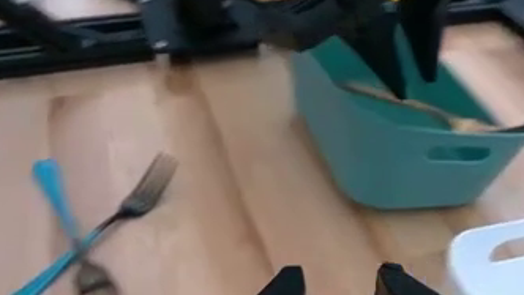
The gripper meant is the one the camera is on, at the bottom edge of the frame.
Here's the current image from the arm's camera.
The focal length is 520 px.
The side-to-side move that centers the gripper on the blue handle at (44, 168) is twenty-one centimetres left.
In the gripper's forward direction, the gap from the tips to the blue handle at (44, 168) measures twenty-eight centimetres.
